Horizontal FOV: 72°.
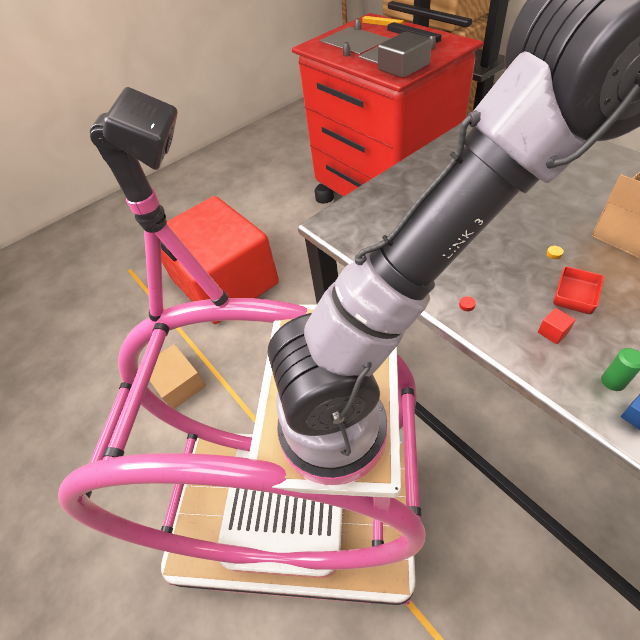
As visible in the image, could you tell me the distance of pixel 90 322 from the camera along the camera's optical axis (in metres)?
2.35

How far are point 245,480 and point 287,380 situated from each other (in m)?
0.24

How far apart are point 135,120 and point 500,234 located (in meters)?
1.00

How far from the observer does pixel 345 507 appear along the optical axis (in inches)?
29.10

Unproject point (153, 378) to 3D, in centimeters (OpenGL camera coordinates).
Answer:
(-73.3, -25.7, -192.6)

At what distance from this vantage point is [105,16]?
252.0 cm

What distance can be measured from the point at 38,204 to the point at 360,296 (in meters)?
3.11

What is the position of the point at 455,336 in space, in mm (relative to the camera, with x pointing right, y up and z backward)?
(326, -40, -1051)

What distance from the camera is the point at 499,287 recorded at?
1.13 meters

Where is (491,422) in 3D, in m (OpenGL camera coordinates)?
(0.688, -0.411, -1.755)

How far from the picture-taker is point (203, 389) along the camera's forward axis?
2004 millimetres

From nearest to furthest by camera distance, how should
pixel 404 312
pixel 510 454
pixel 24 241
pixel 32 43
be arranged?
pixel 404 312 < pixel 510 454 < pixel 32 43 < pixel 24 241

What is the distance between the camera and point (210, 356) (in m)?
2.12

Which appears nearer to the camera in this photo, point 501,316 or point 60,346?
point 501,316

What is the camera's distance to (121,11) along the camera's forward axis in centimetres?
255.6

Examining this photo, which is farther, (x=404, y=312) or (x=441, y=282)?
(x=441, y=282)

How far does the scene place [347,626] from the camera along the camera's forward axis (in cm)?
139.2

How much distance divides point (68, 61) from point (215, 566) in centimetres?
277.8

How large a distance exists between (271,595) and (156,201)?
4.231 ft

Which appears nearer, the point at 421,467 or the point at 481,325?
the point at 481,325

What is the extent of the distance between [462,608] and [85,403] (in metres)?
1.75

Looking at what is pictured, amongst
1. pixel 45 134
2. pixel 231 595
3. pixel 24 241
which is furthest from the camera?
pixel 24 241

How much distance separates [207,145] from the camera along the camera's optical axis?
3376 mm
